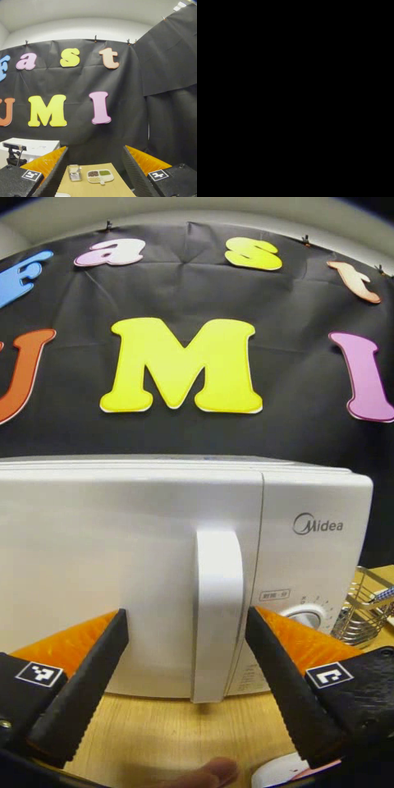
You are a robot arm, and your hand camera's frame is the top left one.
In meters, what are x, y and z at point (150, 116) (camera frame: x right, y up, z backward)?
(0.486, -0.179, -0.914)

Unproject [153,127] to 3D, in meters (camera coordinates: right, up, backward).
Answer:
(0.503, -0.288, -0.853)

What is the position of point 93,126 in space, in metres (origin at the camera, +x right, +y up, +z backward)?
(-0.040, -0.261, -0.877)

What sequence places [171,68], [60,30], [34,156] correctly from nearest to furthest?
1. [34,156]
2. [171,68]
3. [60,30]

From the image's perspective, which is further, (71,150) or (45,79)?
(45,79)

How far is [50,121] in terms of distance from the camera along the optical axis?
831mm

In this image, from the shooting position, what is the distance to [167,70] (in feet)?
2.314

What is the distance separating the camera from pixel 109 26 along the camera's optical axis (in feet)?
4.360

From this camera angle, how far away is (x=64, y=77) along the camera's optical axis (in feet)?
3.105

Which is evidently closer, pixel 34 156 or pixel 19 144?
pixel 34 156

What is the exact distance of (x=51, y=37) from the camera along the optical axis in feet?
3.600

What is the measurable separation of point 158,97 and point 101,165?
0.796 metres

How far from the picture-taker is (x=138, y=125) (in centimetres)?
92.5

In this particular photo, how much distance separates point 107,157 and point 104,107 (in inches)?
20.72

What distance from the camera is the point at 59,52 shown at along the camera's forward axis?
1.000 meters

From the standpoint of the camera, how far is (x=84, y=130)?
33.68 inches

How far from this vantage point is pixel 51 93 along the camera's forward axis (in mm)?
896

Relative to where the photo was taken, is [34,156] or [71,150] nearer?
[34,156]

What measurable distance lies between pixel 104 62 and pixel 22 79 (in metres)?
0.847

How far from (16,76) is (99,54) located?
90.5 cm

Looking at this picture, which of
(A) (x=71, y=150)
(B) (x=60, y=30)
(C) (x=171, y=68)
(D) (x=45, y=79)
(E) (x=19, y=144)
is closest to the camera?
(E) (x=19, y=144)

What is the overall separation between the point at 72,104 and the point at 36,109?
33.6cm

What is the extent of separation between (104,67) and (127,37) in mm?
778
